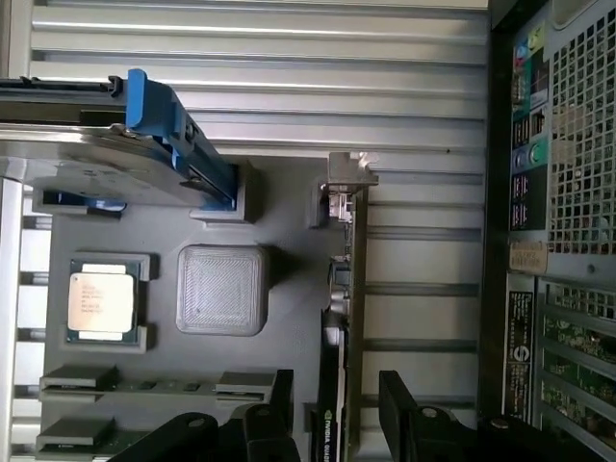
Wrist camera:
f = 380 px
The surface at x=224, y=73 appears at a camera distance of 11 in.
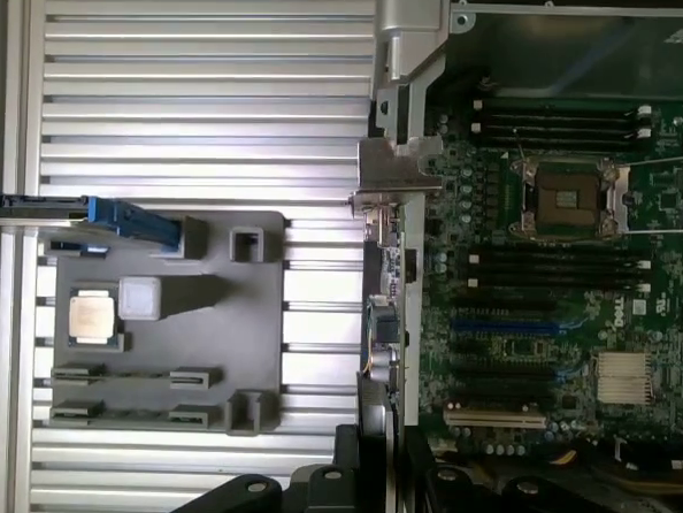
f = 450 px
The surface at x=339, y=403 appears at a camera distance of 17 in.
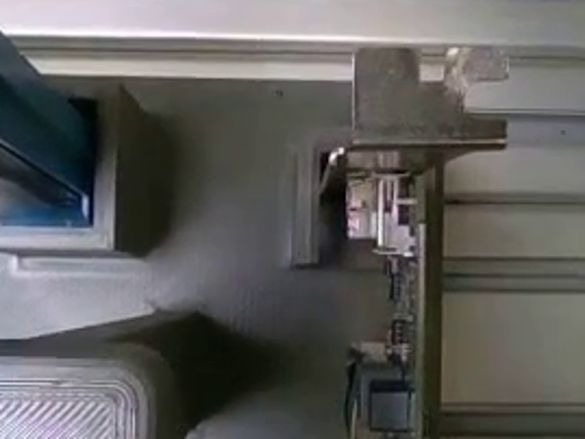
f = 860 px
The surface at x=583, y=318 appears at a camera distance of 9 in.
